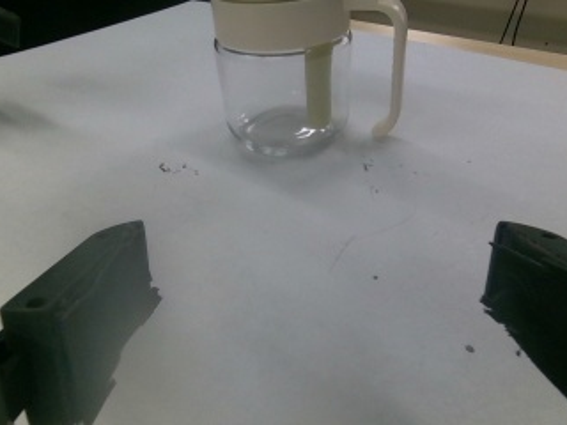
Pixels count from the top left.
| estimated depth of the spot at pixel <420, 229> | 19.7 centimetres |
| true distance the spot at pixel <463, 62> to the spot at pixel <543, 342> | 34.2 centimetres |
| the spot at pixel <543, 342> depth | 8.0 centimetres |
| measured distance the spot at pixel <505, 55> to the spot at pixel <357, 332> | 40.2 centimetres |
| deeper object, the spot at pixel <463, 62> vs the spot at pixel <505, 55> | The spot at pixel <505, 55> |
